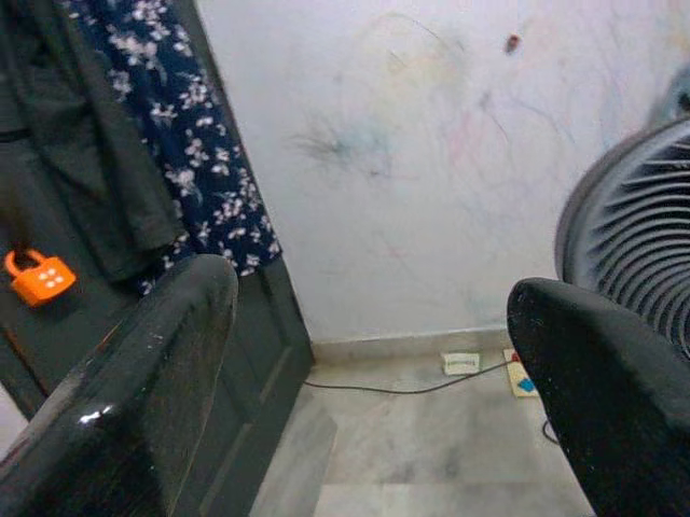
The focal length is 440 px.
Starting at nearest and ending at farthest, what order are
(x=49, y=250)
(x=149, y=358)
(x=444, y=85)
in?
(x=149, y=358) < (x=49, y=250) < (x=444, y=85)

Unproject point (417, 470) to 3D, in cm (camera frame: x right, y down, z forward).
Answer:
(16.3, 48.2, 99.9)

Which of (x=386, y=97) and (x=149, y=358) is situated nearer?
(x=149, y=358)

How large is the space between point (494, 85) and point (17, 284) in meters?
1.021

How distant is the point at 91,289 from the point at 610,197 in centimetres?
72.7

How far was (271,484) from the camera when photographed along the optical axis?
3.448ft

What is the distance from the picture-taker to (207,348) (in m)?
0.083

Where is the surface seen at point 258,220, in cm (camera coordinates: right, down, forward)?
(-20.4, -9.2, 100.5)

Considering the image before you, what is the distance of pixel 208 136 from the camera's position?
91.9cm

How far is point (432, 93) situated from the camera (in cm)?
107.2

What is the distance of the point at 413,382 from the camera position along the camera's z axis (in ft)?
4.114

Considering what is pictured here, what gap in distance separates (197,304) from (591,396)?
0.068 m

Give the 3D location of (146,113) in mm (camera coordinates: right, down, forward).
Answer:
(-369, -270, 800)

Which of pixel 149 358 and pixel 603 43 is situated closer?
pixel 149 358

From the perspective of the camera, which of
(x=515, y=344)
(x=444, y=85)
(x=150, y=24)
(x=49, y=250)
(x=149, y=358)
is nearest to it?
(x=149, y=358)

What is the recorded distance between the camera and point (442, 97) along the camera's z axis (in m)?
1.072

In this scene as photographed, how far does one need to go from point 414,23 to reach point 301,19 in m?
0.276

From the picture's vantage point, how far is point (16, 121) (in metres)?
0.621

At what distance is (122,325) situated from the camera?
0.224 ft

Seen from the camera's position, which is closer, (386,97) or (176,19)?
(176,19)

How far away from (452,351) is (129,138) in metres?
1.032

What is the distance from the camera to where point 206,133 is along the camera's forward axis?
91.4 cm

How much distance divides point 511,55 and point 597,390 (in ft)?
3.659
